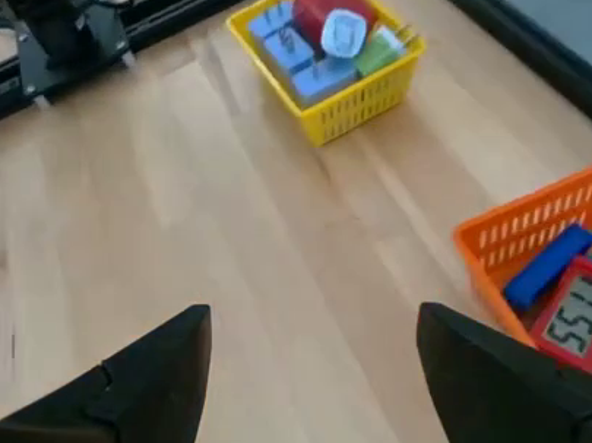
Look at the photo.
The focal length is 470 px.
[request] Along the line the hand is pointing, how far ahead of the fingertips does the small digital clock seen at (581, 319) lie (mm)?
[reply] Depth-wise, along the approach, the small digital clock seen at (581, 319) lies in front of the fingers by 131 millimeters.
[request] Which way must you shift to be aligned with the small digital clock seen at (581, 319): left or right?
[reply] To reach the small digital clock seen at (581, 319), the hand has to go right.
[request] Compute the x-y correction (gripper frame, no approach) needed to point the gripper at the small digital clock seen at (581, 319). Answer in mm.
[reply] The sideways and vertical offset from the gripper's axis to the small digital clock seen at (581, 319) is 156 millimeters to the right and 74 millimeters down.
